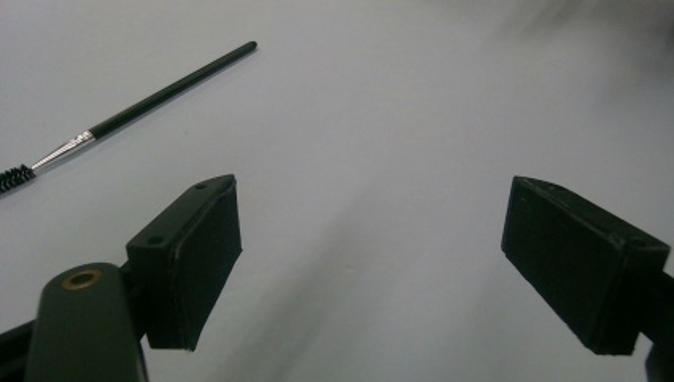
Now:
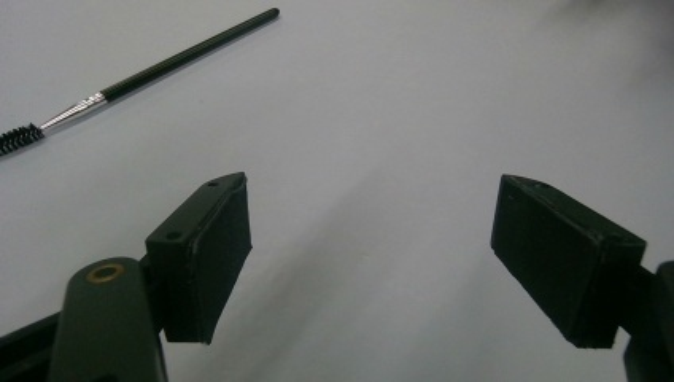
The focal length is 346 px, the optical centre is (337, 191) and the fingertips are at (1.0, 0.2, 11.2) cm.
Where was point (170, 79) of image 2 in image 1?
[154, 114]
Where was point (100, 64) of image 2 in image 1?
[88, 104]
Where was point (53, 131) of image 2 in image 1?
[43, 170]
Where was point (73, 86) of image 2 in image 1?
[63, 126]
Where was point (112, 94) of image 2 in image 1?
[99, 132]
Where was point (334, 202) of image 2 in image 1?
[325, 218]
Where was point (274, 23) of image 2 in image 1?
[252, 54]
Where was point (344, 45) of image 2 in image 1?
[320, 70]
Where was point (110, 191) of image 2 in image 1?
[100, 224]
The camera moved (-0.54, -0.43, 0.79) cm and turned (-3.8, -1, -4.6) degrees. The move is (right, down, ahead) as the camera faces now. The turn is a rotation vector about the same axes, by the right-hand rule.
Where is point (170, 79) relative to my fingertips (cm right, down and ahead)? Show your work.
Match in image 1: (154, 114)
Lens distortion: small
Without the rotation = (154, 114) rotated by (3.8, 1, 4.6) degrees = (166, 76)
Shift in x = 166 - 170 = -4 px, too small to triangulate
Depth ≈ 18.5 cm
Right of the camera = (x - centre x) · depth / focal length = (170 - 337) · 18.5 / 346 = -8.9 cm
Down from the camera = (y - centre y) · depth / focal length = (79 - 191) · 18.5 / 346 = -6.0 cm
Offset = (right, down, depth) - fingertips = (-8.9, -6.0, 18.5) - (1.0, 0.2, 11.2) = (-9.9, -6.2, 7.3) cm
Between the fingers? no
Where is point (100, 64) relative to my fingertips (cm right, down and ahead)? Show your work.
Match in image 1: (88, 104)
Lens distortion: small
Without the rotation = (88, 104) rotated by (3.8, 1, 4.6) degrees = (101, 61)
Shift in y = 61 - 64 = -3 px, too small to triangulate
Depth ≈ 18.3 cm
Right of the camera = (x - centre x) · depth / focal length = (100 - 337) · 18.3 / 346 = -12.5 cm
Down from the camera = (y - centre y) · depth / focal length = (64 - 191) · 18.3 / 346 = -6.7 cm
Offset = (right, down, depth) - fingertips = (-12.5, -6.7, 18.3) - (1.0, 0.2, 11.2) = (-13.5, -6.9, 7.1) cm
Between the fingers? no
